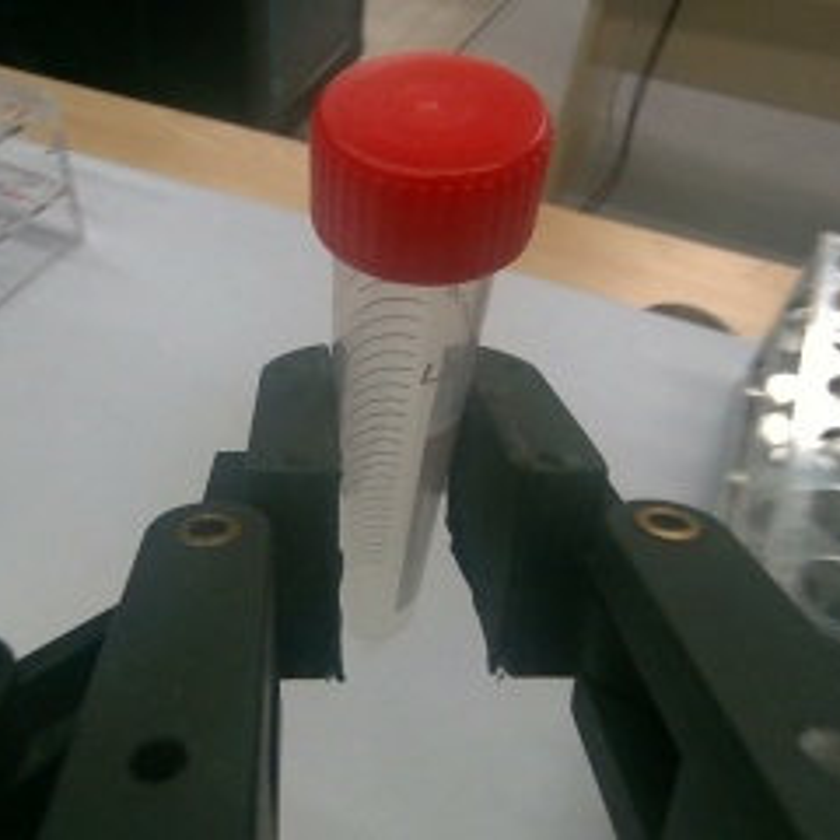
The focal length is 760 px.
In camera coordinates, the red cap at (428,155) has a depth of 6 cm.
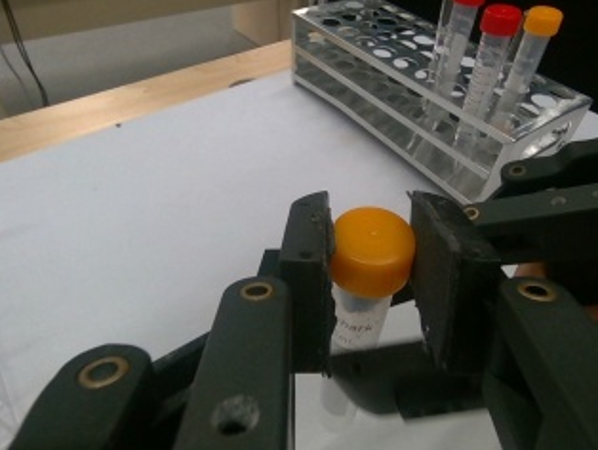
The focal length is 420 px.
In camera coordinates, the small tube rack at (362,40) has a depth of 35 cm.
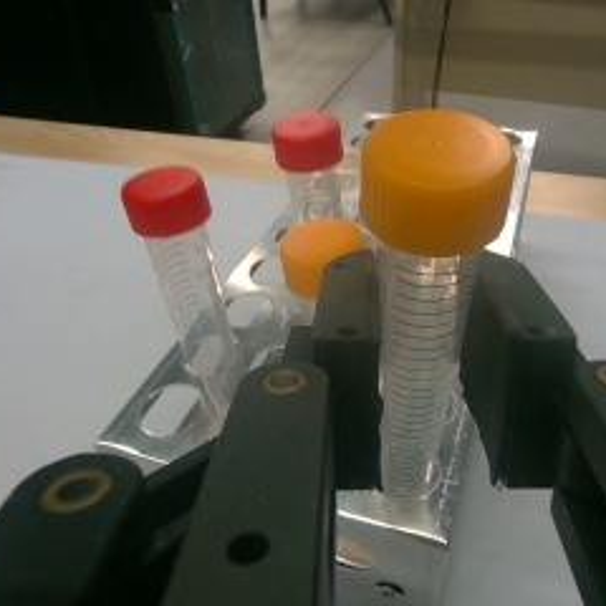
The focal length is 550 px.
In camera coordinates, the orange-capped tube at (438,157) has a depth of 6 cm.
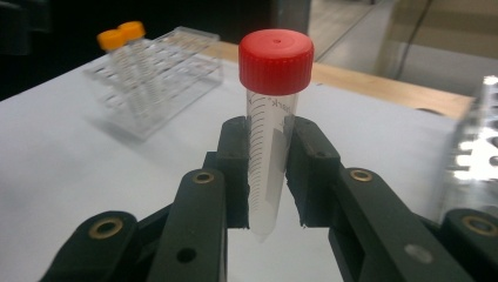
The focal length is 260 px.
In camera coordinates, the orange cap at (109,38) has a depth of 24 cm.
